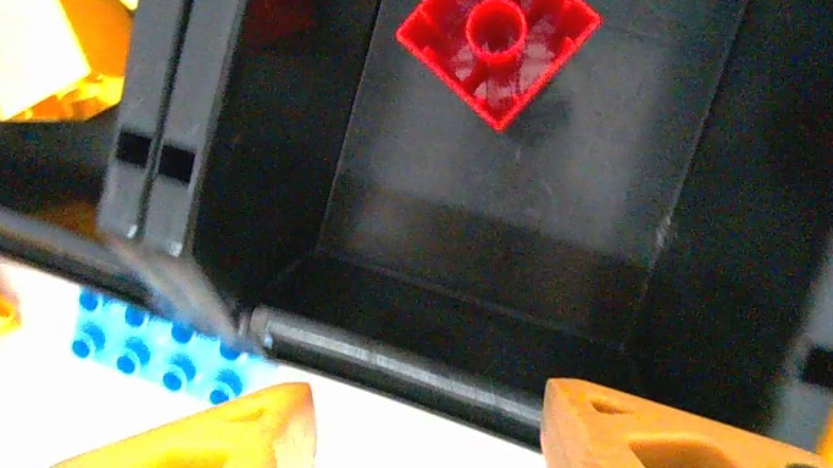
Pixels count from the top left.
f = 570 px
Lateral shift needed to align the end effector with the red lego located at (499, 23)? Reply in plain English. To be in line with the red lego located at (499, 23), the fingertips should slide 0.018 m right.
Where does the long blue lego located at (118, 334) sit, left or right, with respect to the gripper? Reply in plain English. To reach the long blue lego located at (118, 334), the hand has to go left.
What forward advance puts the fingertips level with the red lego located at (499, 23)? Reply in plain English. Along where the gripper points, the separation between its tips and the red lego located at (499, 23) is 0.073 m.
How far must I push the gripper forward so the fingertips line up with the long blue lego located at (118, 334)? Reply in plain English. The approach depth from the fingertips to the long blue lego located at (118, 334) is about 0.071 m.
In the gripper's frame, what's the up/down move from the current aim to the red lego located at (499, 23)? Reply in plain English. To line the gripper up with the red lego located at (499, 23) in its own frame, it must move 0.050 m up.
